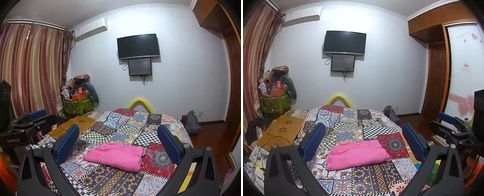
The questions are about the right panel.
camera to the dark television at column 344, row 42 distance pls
139 centimeters
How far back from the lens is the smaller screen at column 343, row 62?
148 centimeters
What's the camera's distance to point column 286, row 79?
116 centimeters
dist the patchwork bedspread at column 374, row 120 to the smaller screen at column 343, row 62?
112 centimeters
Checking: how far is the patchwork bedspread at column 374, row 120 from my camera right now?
84 centimeters
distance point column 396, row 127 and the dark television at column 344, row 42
152 centimeters
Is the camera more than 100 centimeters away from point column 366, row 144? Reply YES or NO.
NO
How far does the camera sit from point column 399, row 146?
46 centimeters
